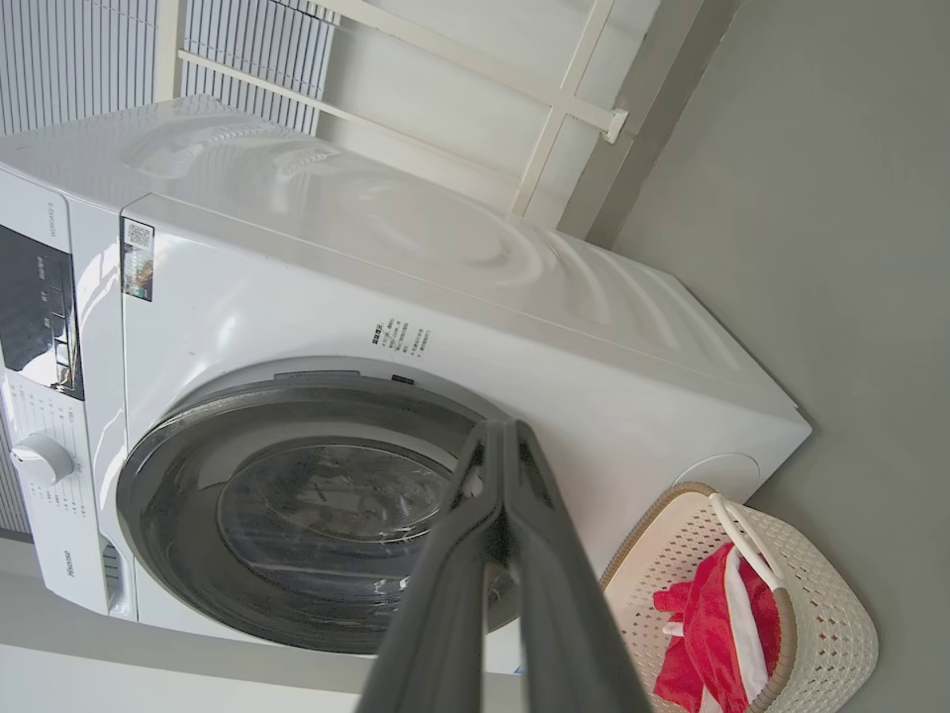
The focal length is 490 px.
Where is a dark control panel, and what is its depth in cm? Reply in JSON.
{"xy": [34, 306], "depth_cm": 40.7}
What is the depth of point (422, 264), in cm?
47.4
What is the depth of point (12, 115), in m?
1.064
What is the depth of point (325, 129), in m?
1.107
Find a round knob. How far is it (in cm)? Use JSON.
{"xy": [42, 458], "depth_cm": 47.5}
